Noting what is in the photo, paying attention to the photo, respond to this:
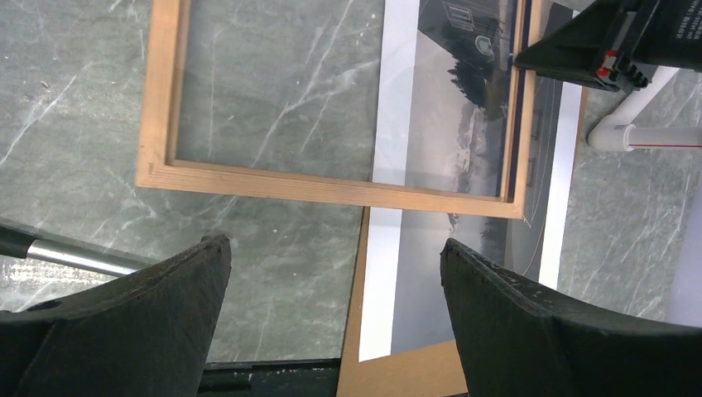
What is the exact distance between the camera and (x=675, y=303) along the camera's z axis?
26.80 inches

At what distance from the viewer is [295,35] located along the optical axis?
0.290 metres

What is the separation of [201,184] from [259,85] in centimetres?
9.1

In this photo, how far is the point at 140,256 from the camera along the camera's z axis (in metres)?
0.263

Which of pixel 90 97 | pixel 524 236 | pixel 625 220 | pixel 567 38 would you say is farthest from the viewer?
pixel 625 220

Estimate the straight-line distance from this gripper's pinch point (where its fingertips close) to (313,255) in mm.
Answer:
180

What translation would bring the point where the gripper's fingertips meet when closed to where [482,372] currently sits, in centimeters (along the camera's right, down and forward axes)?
(4.4, 3.2, -4.7)

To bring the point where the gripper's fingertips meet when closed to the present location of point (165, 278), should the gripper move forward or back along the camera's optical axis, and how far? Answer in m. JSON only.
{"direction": "back", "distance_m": 0.053}

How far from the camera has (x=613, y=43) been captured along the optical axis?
0.279m

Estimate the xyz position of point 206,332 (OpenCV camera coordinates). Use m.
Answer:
(-0.050, 0.046, 0.124)

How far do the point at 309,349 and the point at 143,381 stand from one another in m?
0.267

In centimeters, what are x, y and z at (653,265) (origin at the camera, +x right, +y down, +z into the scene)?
(52.2, 11.2, 60.7)

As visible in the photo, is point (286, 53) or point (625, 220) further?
point (625, 220)

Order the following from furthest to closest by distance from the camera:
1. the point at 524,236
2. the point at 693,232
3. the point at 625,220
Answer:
the point at 693,232, the point at 625,220, the point at 524,236

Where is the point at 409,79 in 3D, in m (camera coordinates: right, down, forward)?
(0.056, -0.115, 0.338)

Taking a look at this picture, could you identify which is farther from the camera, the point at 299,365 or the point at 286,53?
the point at 299,365

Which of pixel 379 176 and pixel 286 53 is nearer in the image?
pixel 286 53

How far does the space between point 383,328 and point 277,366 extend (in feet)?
0.362

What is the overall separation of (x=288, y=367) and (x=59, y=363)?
0.295m

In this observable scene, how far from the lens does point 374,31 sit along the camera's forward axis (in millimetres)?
320

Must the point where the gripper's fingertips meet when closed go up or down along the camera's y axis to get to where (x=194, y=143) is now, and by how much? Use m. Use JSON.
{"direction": "up", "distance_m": 0.061}

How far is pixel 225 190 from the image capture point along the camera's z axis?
26.3 cm

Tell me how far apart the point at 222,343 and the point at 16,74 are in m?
0.236

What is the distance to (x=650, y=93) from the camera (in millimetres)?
485

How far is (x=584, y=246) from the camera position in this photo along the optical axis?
50.8 centimetres

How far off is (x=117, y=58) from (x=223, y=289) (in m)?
0.197

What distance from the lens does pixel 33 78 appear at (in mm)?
223
